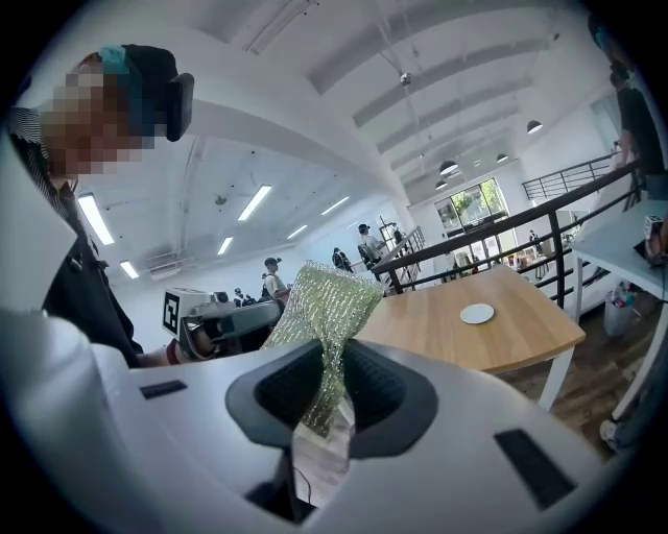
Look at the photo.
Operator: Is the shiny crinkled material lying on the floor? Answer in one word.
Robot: No
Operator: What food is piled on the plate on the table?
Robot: None; the plate is empty.
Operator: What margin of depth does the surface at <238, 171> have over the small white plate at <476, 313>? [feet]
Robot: 6.5
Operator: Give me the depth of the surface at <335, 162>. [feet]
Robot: 4.8
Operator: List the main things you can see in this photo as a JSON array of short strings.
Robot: ["shiny greenish crinkled material", "gripper", "wooden-topped table", "plate", "railing", "people", "ceiling lights", "window"]
